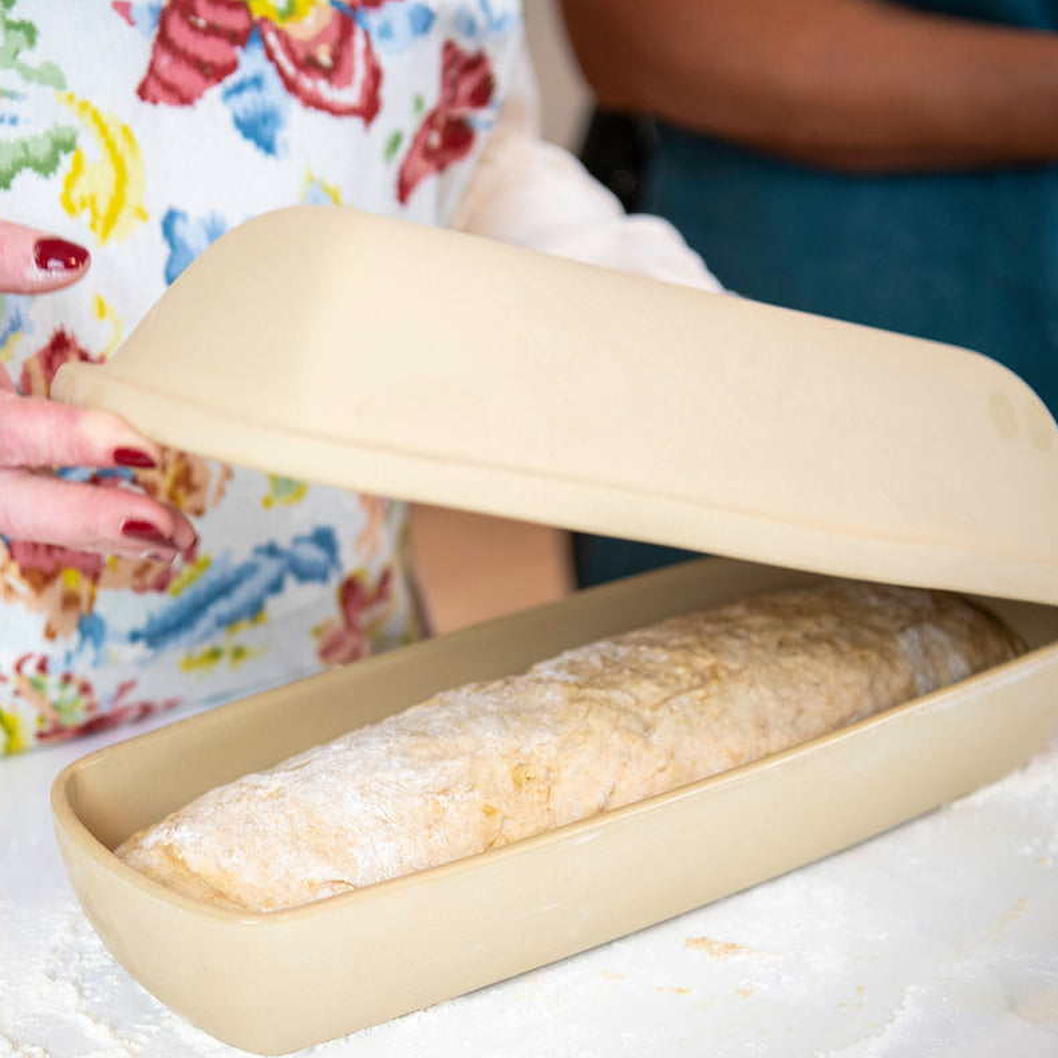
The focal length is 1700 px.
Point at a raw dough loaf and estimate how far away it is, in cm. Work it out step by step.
Position in the image: (567, 743)
Edges: (125, 860), (985, 612)
Apparent span = √((985 - 125)² + (860 - 612)²) = 895 px
Real span ≈ 30.2 cm
Depth = focal length · real span / apparent span = 1700 · 30.2 / 895 = 57.4 cm
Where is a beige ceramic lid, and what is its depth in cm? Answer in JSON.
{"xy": [603, 409], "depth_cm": 50.0}
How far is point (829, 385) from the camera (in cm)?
55.0
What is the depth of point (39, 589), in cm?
68.3
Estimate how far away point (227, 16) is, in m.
0.667
